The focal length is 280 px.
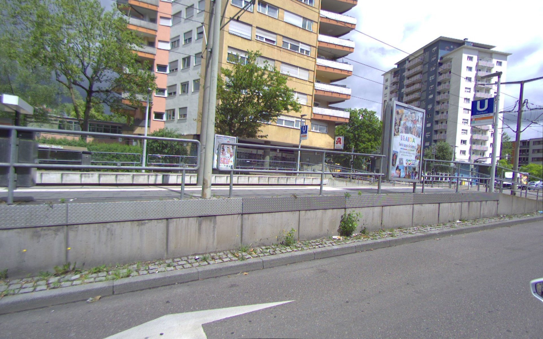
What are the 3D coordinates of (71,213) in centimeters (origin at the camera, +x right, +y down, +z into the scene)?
(-255, 51, 351)

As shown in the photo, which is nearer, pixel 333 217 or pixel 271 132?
pixel 333 217

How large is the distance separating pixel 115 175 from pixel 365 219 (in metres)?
10.0

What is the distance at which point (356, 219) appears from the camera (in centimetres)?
618

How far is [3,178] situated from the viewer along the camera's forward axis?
10.8 feet

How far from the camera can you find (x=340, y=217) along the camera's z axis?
5879 mm

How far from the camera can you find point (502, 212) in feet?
32.0

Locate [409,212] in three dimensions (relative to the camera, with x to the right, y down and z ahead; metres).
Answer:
(3.53, 1.03, 7.24)

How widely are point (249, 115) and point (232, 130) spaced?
275 cm

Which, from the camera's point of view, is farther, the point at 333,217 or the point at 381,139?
the point at 381,139

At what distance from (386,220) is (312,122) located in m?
27.5

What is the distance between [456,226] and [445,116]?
3392 inches

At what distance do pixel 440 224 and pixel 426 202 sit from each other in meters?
0.67

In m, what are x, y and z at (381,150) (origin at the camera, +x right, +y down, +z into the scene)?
(2.63, -0.48, 6.80)

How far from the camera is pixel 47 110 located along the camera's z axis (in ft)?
99.6

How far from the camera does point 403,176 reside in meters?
7.08

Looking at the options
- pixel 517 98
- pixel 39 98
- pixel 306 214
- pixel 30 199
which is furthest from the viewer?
pixel 39 98

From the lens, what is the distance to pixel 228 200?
456 centimetres

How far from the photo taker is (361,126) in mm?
42202

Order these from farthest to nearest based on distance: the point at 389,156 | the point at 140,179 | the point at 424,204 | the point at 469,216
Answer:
the point at 140,179
the point at 469,216
the point at 424,204
the point at 389,156

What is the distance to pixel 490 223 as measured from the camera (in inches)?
327

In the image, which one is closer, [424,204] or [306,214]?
[306,214]

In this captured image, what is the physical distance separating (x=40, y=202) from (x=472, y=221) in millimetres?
9816
